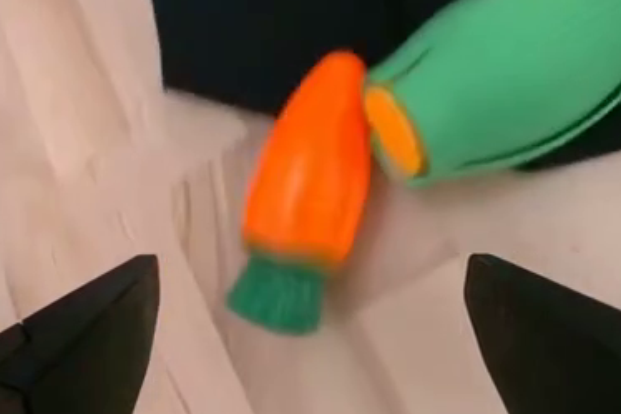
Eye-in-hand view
How much more must the gripper move forward for its fingers to be level with the orange carrot at (x=308, y=183)? A rough figure will do. Answer in a sentence.
Answer:
Along the gripper's pointing direction, the orange carrot at (x=308, y=183) lies ahead of the fingertips by 6 centimetres.
